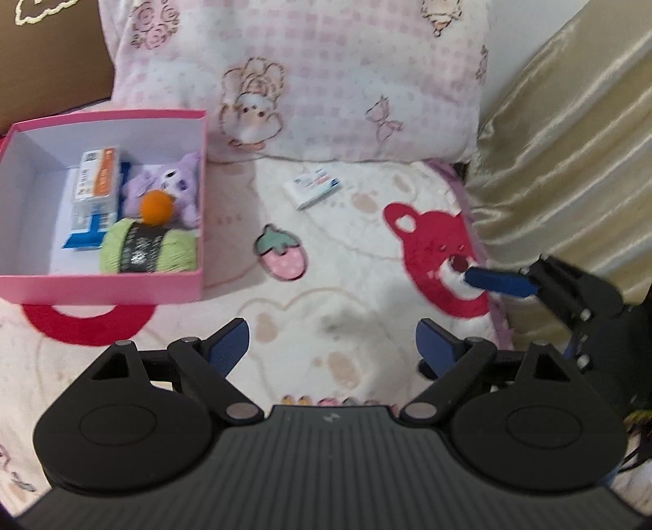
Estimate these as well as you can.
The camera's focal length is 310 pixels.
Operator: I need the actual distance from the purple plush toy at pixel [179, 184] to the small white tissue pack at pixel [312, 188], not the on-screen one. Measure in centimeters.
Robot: 18.4cm
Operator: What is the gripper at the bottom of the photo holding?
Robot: It isn't holding anything; its jaws are open and empty.
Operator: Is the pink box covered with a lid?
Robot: No, it's open
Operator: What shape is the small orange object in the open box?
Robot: Round, like a ball
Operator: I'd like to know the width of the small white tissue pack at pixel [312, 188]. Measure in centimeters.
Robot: 4.7cm
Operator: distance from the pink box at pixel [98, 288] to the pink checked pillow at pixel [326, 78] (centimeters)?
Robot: 39.1cm
